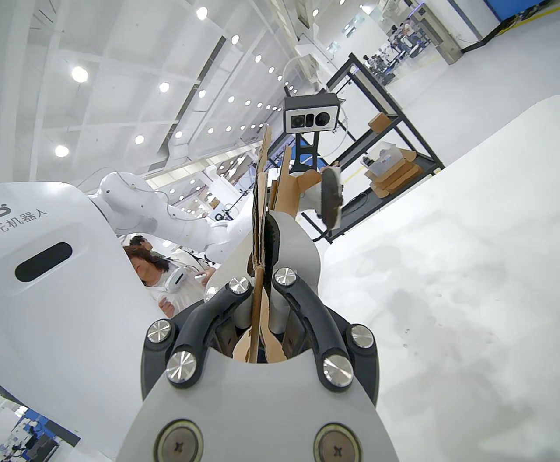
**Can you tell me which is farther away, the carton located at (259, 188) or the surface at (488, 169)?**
the surface at (488, 169)

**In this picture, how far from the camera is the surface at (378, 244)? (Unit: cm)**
45.9 cm

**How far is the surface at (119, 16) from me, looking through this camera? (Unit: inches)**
85.9 in

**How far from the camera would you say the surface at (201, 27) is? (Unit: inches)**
120.9 in

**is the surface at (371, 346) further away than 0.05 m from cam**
yes

